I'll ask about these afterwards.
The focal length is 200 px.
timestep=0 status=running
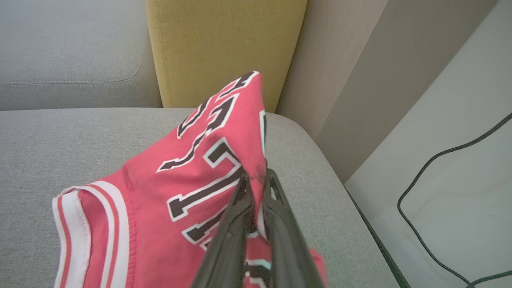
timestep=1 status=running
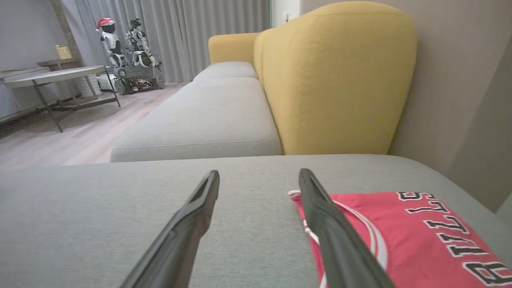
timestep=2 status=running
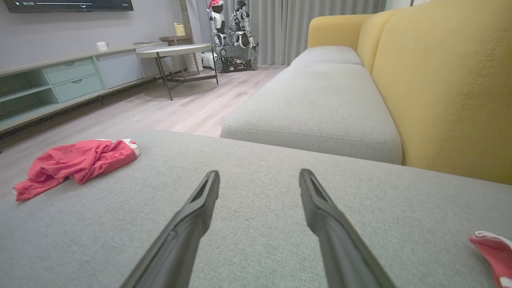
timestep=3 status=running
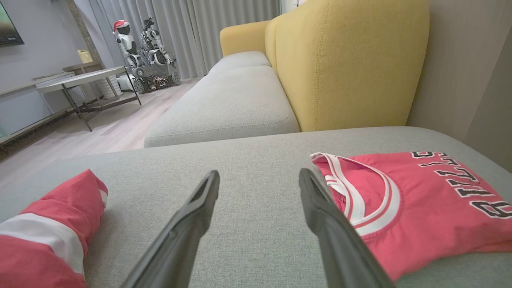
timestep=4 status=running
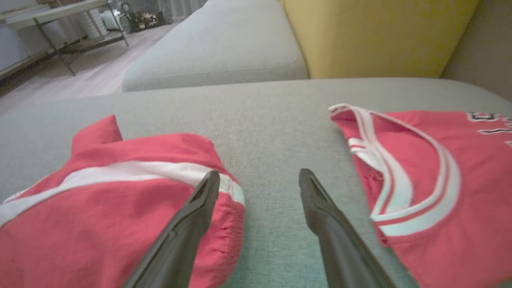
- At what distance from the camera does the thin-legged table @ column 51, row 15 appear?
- Around 142cm
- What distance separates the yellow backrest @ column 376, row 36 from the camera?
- Around 41cm
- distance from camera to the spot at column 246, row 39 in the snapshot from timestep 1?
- Around 252cm
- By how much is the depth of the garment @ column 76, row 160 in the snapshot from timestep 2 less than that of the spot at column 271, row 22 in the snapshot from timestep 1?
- 256cm
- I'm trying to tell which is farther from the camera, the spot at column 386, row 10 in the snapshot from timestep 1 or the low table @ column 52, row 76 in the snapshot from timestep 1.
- The low table @ column 52, row 76 in the snapshot from timestep 1
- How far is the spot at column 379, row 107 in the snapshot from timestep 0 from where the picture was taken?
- Around 42cm
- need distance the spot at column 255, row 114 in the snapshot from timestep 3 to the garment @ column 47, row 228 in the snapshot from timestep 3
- Around 59cm
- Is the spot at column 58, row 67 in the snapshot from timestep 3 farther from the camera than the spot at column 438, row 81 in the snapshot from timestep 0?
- Yep
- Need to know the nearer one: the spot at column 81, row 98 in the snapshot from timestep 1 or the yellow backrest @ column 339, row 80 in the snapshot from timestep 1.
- The yellow backrest @ column 339, row 80 in the snapshot from timestep 1
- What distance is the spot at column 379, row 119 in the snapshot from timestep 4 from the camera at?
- Around 21cm
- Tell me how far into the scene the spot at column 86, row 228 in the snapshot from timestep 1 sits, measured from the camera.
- Around 28cm
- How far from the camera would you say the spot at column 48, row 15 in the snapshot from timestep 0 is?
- Around 56cm
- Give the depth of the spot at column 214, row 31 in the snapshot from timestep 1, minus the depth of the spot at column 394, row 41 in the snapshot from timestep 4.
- 283cm
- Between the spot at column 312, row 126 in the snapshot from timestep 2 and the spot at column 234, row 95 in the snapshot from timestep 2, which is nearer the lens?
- The spot at column 312, row 126 in the snapshot from timestep 2
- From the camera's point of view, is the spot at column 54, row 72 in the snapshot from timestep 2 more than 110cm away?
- Yep
